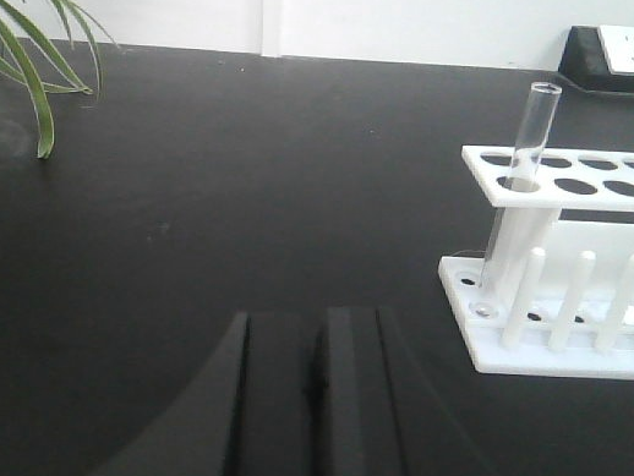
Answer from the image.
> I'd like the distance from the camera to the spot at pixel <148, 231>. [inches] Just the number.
17.0
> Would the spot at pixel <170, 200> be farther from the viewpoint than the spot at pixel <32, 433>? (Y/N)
Y
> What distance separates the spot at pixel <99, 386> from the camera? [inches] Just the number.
12.2
